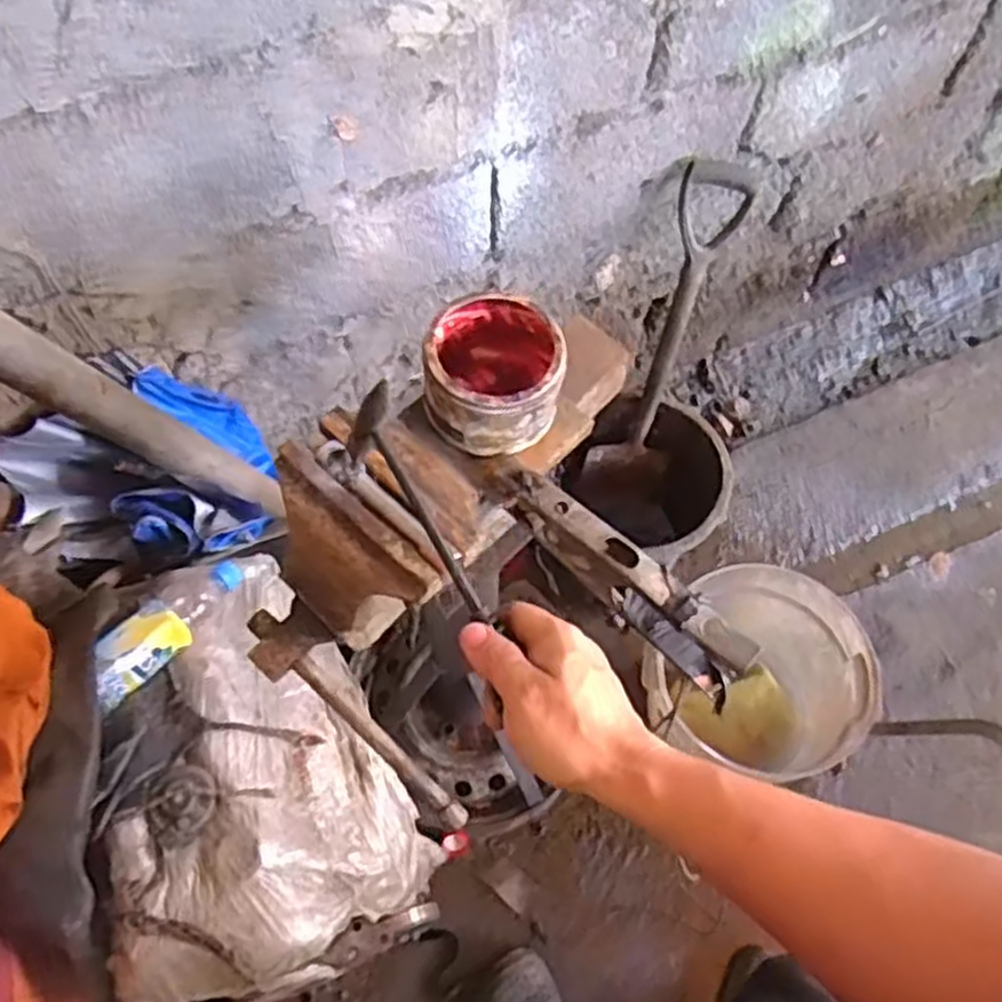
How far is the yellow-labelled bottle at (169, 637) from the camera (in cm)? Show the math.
Endpoints: (96, 687), (244, 567)
Physical size ~ 21.1 cm
Apparent size = sqrt((244 - 96)**2 + (687 - 567)**2) = 191 px
Focal length ~ 860 px
Depth = focal length * physical size / apparent size = 860 * 21.1 / 191 = 95.0 cm
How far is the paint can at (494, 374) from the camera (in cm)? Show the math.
Endpoints: (493, 292), (493, 456)
Physical size ~ 12.8 cm
Apparent size = 456 - 292 = 164 px
Depth = focal length * physical size / apparent size = 860 * 12.8 / 164 = 67.1 cm
